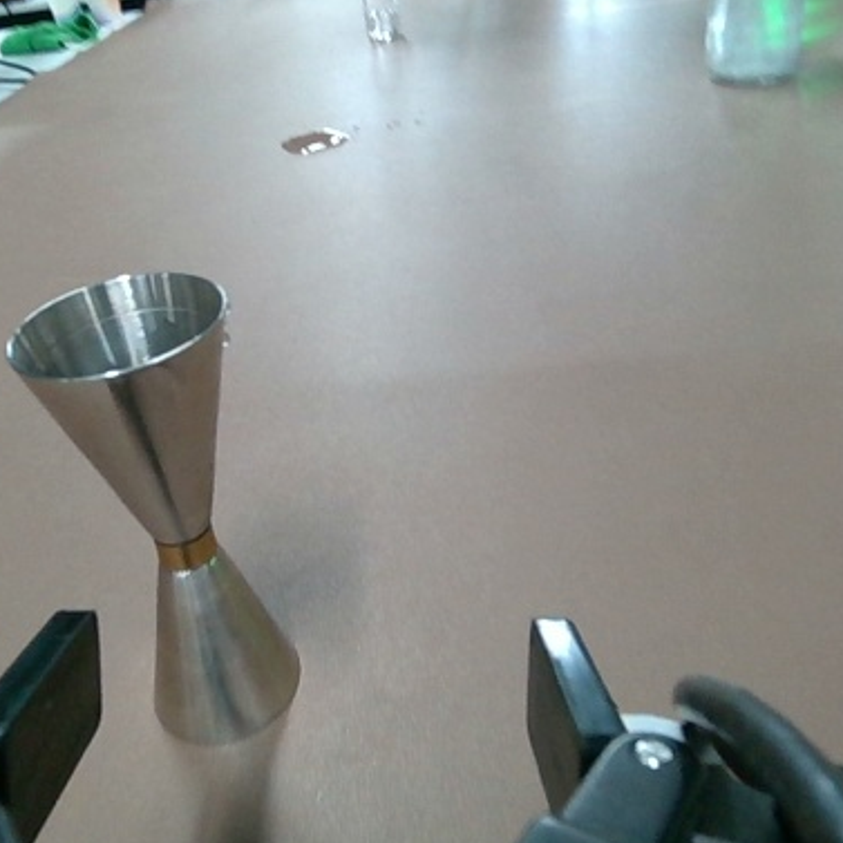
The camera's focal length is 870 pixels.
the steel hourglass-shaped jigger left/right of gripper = left
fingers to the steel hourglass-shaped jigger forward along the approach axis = 0.04 m
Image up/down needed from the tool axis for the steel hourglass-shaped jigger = up
